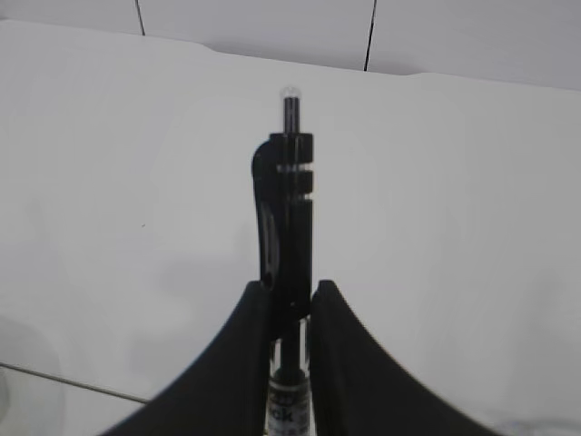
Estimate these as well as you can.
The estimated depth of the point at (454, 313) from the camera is 40cm.
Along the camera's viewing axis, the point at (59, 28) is 80cm out.
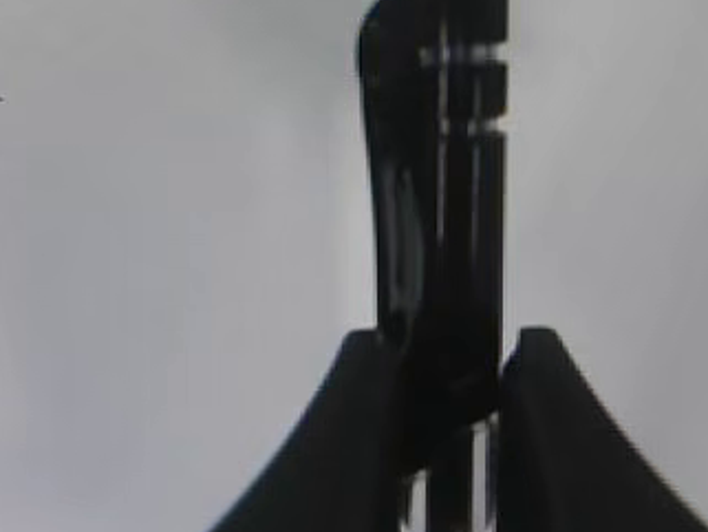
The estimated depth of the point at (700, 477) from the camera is 27cm.
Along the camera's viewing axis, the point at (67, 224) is 26cm out.
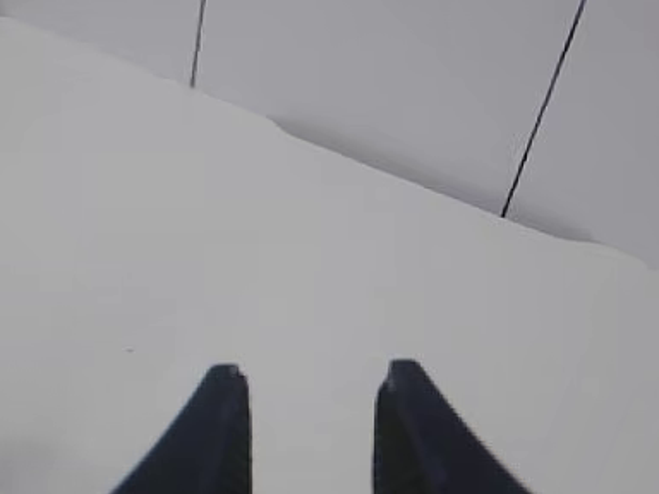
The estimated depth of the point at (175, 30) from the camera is 97cm.
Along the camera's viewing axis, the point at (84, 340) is 60cm out.
